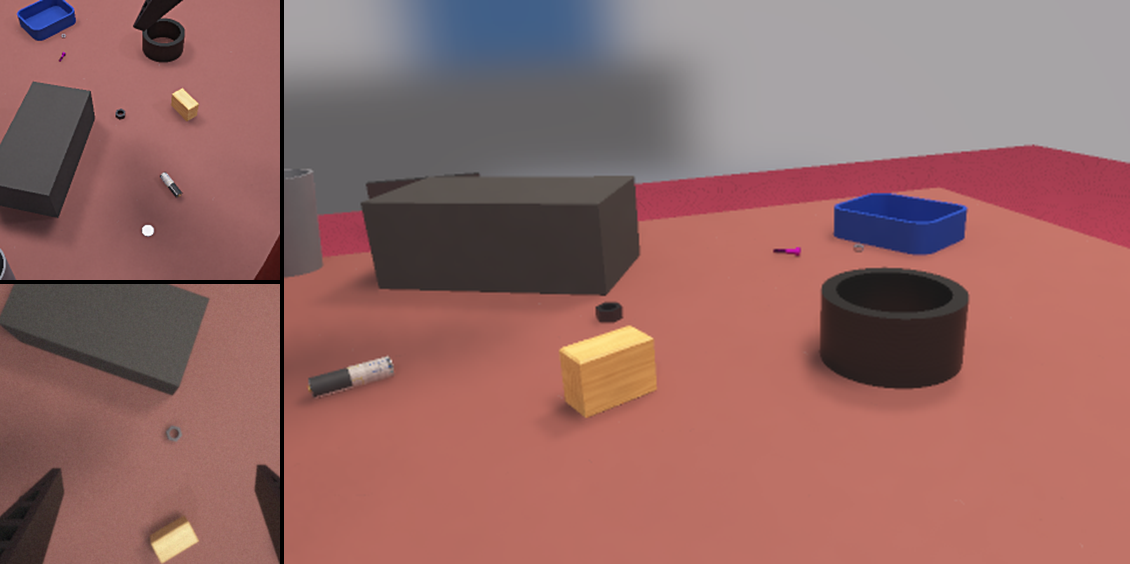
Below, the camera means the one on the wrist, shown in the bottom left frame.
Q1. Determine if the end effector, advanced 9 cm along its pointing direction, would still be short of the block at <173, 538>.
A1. yes

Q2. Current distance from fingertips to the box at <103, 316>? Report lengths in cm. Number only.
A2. 27.0

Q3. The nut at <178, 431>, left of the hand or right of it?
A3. right

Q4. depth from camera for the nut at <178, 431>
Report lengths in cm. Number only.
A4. 46.9

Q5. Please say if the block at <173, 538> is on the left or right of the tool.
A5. right

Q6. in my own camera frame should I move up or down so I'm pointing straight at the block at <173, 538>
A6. down

